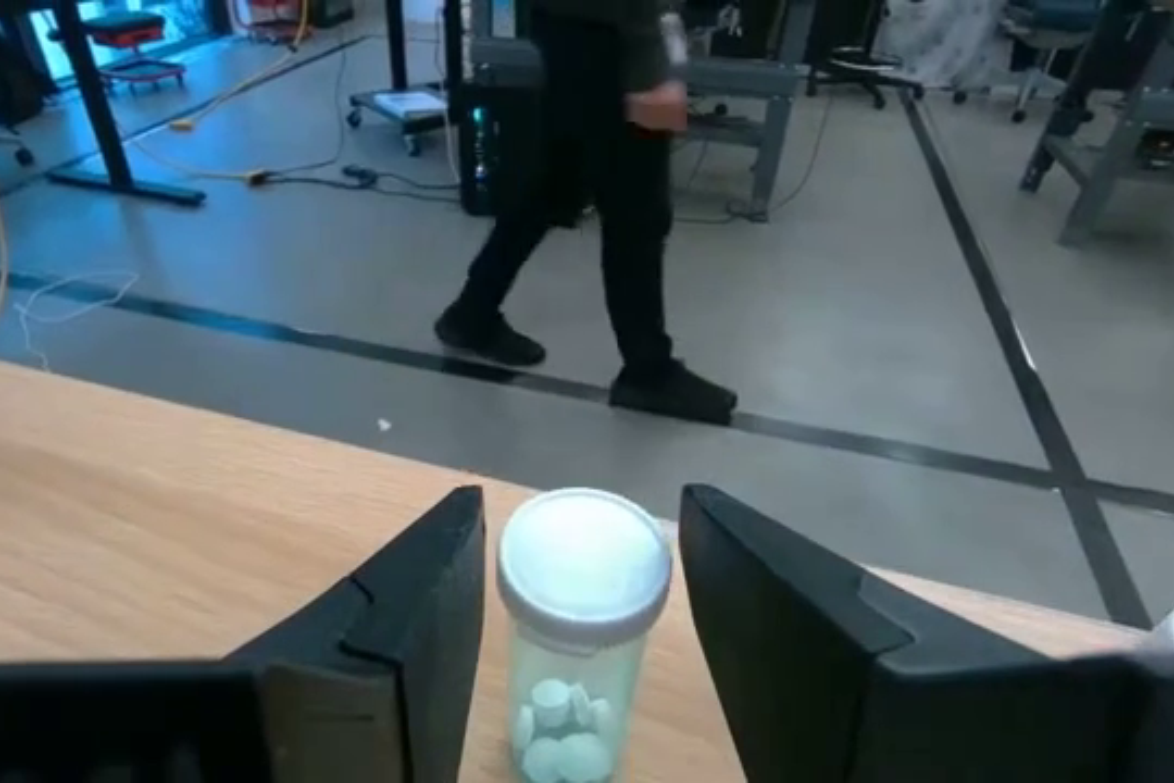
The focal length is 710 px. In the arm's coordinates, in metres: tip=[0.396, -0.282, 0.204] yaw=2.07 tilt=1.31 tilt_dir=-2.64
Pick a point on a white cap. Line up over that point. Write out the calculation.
White cap: pixel (583, 544)
Going straight down, the gripper lands at: (595, 514)
Gap right in the image ~ -0.002 m
Gap up in the image ~ -0.006 m
Image right, in the arm's axes = (cos(yaw), sin(yaw)) = (cos(2.07), sin(2.07)) = (-0.479, 0.878)
Image up, in the arm's axes = (-sin(yaw), cos(yaw)) = (-0.878, -0.479)
Move = gap right * image right + gap up * image up = -0.002 * (-0.479, 0.878) + (-0.006) * (-0.878, -0.479) = (0.006, 0.001) m
New position = tip + move = (0.396, -0.282) + (0.006, 0.001) = (0.402, -0.281) m
Distance to move = sqrt(0.006**2 + 0.001**2) = 0.006 m
Lined up already (within 0.02 m)? 0.006 < 0.02, so yes
